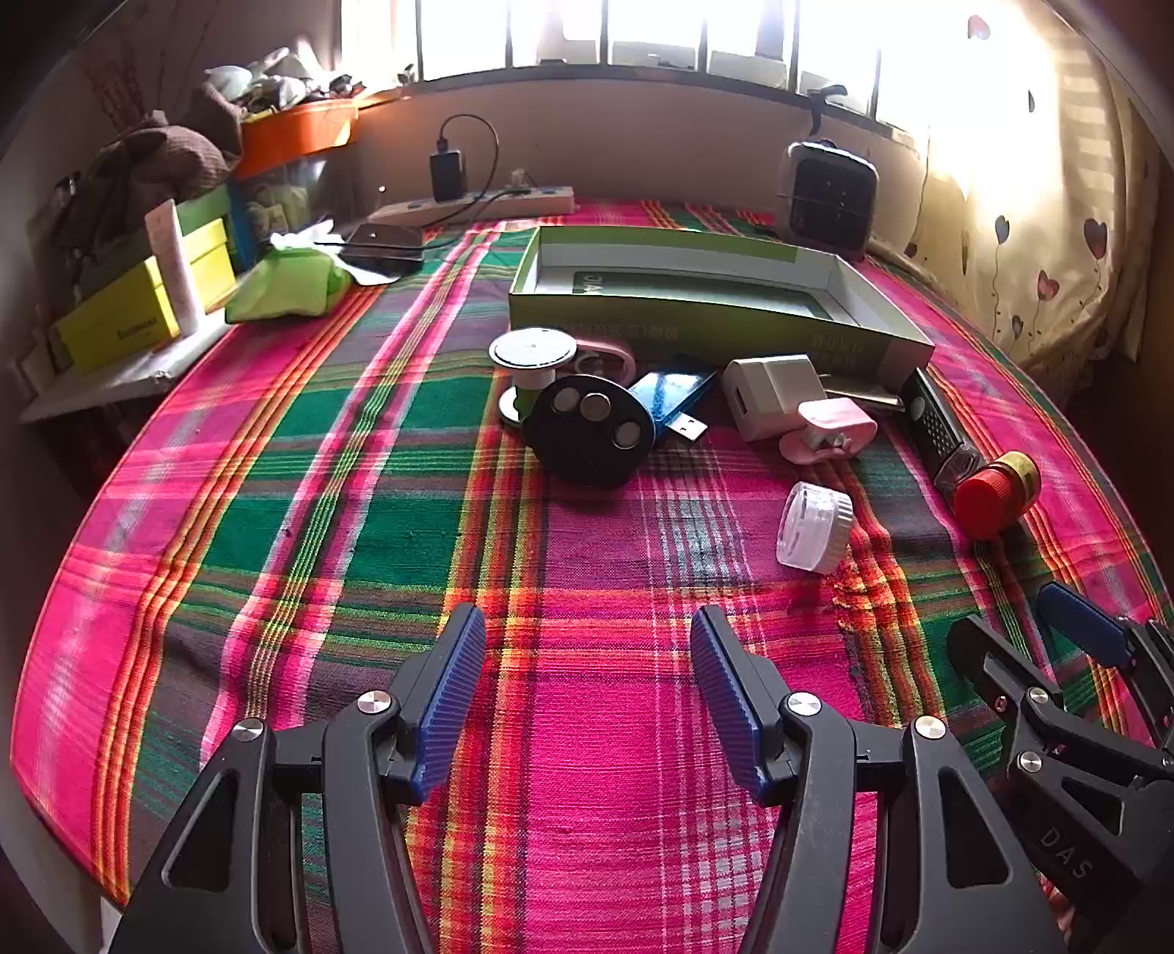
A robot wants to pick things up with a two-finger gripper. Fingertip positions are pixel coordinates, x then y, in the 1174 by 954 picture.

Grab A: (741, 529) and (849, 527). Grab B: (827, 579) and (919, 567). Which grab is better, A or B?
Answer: A

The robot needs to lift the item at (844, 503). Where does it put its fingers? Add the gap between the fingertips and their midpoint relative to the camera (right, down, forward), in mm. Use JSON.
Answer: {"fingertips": [[749, 534], [856, 556]], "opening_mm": 41, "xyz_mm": [74, 15, 139]}

